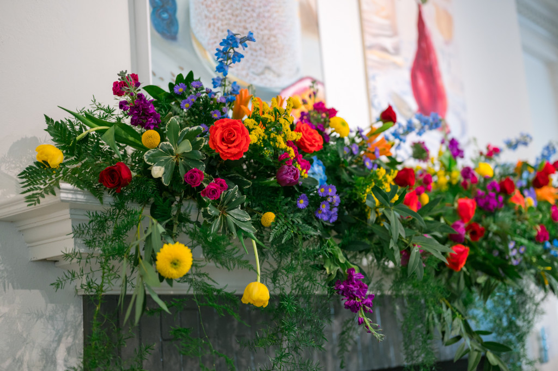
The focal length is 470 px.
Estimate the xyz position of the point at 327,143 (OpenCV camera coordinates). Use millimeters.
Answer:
(134, -117, 1305)

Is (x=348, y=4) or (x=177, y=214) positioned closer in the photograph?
(x=177, y=214)

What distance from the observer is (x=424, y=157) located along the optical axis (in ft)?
5.62

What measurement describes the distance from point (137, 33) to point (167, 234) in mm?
706

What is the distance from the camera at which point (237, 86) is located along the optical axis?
3.81 ft

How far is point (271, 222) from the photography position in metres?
1.00

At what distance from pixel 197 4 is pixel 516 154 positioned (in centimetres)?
228

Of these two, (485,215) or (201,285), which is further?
(485,215)

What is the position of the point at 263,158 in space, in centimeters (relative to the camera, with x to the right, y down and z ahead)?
(-3, -6, 106)

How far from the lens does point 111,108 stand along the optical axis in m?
1.14

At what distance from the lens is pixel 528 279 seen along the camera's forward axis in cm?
200

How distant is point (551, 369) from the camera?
2.68 metres

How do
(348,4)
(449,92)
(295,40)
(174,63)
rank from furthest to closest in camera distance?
(449,92) → (348,4) → (295,40) → (174,63)

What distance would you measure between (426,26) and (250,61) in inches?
50.8

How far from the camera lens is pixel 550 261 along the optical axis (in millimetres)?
1839

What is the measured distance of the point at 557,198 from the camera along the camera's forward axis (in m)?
2.14

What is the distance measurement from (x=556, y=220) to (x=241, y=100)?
58.2 inches

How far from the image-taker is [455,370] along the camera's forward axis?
1.98m

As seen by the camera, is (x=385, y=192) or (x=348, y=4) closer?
(x=385, y=192)

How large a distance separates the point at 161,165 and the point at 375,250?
0.66m

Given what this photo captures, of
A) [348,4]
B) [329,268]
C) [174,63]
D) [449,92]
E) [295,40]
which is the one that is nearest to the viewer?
[329,268]

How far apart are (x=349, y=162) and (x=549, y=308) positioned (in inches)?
84.9

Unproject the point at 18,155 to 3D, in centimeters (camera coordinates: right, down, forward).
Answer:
(-56, -6, 102)
